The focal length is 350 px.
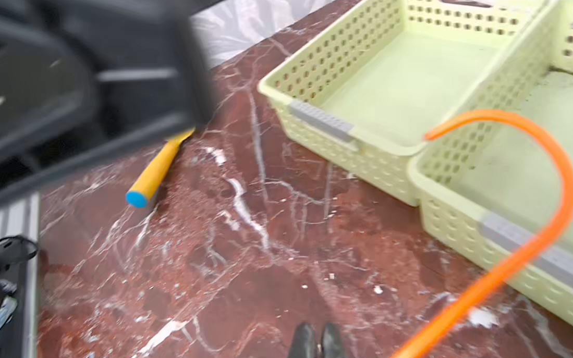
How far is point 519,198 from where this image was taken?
1.001ft

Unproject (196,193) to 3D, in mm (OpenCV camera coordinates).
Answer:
(-107, 14, 442)

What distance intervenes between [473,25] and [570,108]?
0.541 ft

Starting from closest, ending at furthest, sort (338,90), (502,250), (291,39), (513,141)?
(502,250) < (513,141) < (338,90) < (291,39)

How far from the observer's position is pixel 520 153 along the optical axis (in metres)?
0.33

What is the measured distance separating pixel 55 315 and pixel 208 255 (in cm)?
16.6

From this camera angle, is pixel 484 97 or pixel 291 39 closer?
pixel 484 97

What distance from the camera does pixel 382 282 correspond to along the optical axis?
1.002 feet

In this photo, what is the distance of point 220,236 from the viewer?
0.39 m

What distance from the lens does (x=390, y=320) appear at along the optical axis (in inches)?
11.23

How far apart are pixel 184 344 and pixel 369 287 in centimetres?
16.7

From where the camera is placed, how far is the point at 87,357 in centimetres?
35.4

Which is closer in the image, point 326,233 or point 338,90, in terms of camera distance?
point 326,233

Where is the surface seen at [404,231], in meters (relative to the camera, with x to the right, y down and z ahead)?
(0.111, 0.045, 0.326)

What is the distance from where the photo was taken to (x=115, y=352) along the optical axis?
347 millimetres

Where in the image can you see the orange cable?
(567, 169)

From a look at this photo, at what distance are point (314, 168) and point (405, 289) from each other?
6.42 inches

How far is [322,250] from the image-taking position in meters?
0.34
